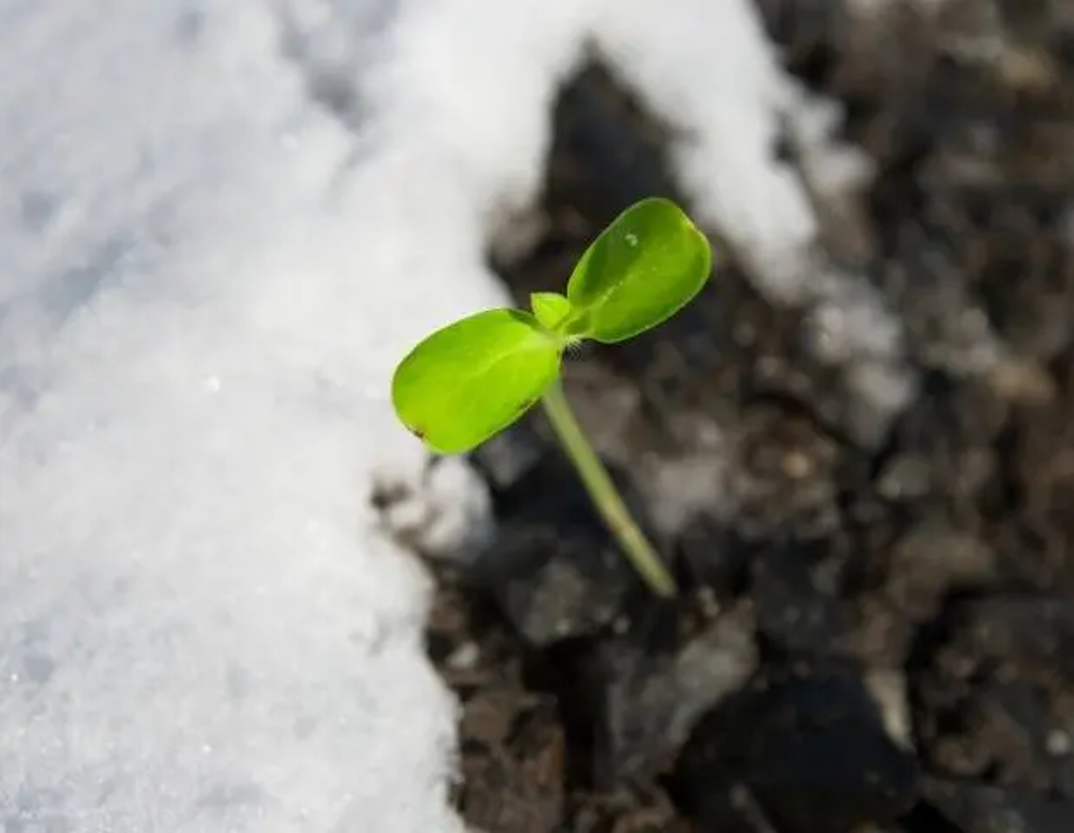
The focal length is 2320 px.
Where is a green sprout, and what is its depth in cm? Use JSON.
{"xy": [538, 341], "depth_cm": 31.9}
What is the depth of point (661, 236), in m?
0.314
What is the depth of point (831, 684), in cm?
37.8
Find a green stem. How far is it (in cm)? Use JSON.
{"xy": [606, 493], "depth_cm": 35.8}
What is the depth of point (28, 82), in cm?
39.7
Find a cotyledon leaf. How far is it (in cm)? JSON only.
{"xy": [474, 379], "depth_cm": 31.7}
